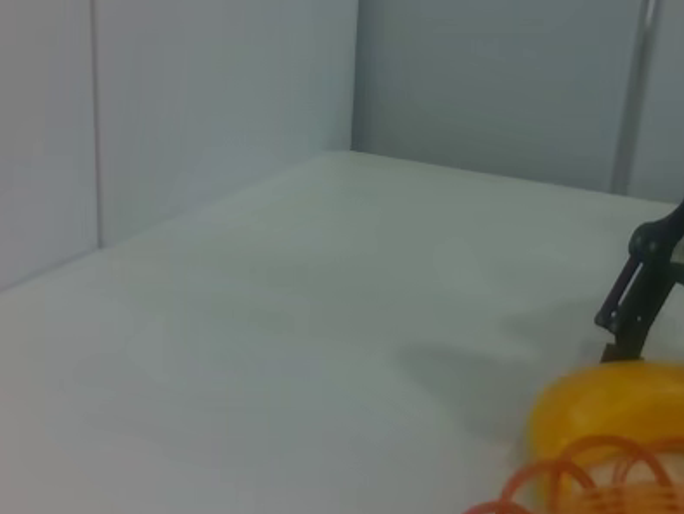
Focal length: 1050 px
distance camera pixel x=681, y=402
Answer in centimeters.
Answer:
46.7
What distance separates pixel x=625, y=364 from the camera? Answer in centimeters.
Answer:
48.4
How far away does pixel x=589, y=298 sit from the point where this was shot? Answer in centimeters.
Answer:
64.4
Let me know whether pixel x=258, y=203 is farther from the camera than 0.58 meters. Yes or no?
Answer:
Yes
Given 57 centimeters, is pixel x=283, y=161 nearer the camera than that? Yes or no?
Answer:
No
